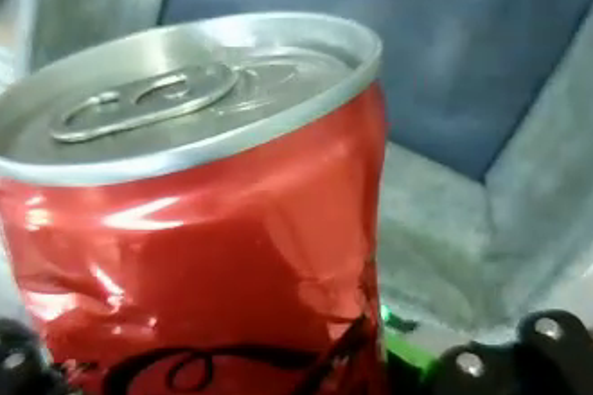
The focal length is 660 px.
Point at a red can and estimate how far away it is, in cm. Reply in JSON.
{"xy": [187, 169], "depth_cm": 9.8}
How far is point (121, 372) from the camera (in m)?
0.106
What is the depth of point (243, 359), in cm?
10.5
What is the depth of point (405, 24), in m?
0.342
